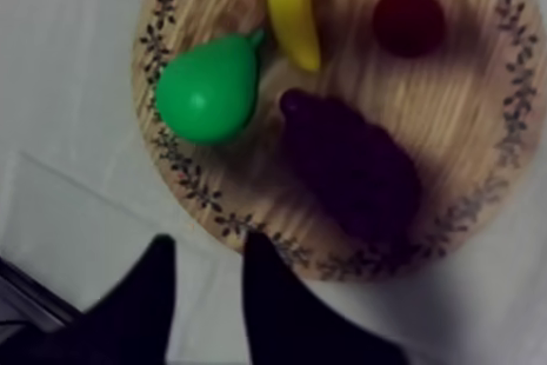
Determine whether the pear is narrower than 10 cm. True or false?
True
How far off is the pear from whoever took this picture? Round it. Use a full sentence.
Relative to the camera, the pear sits at a depth of 29 cm.
